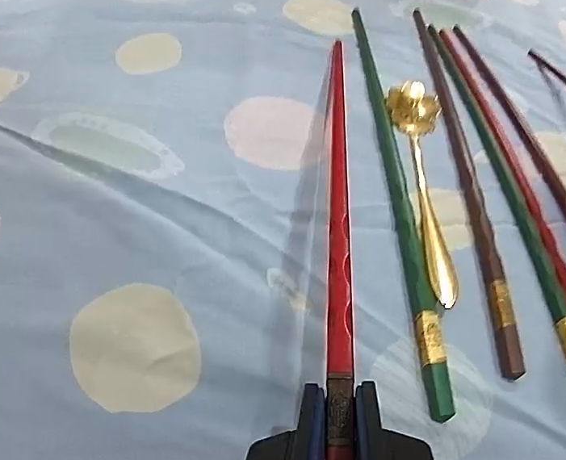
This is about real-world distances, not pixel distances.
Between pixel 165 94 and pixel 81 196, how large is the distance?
0.217 feet

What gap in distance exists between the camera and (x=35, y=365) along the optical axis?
0.489 feet

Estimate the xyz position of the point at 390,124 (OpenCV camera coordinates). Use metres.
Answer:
(0.050, -0.050, 0.227)

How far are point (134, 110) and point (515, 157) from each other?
183mm

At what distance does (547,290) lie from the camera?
7.29 inches

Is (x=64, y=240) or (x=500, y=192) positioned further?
(x=500, y=192)

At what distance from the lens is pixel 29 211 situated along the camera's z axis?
181mm

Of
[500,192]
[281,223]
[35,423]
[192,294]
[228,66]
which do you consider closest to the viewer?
[35,423]

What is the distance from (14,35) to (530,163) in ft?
0.966

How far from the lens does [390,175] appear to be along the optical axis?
21.1 centimetres

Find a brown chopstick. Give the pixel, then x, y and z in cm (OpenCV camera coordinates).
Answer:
[471, 212], at (8.1, -0.8, 20.5)

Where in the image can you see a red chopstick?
(336, 195)

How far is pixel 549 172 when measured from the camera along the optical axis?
22.4cm

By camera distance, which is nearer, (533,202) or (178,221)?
(178,221)

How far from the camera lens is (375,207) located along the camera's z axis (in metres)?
0.201

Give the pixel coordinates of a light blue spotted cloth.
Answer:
[14, 195]

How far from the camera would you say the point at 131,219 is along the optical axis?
0.605ft

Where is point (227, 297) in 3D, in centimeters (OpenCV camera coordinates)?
(-2.0, 2.3, 17.1)

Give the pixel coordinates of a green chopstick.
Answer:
(399,212)

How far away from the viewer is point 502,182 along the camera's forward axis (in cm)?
21.7

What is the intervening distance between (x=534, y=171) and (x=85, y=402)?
0.225m
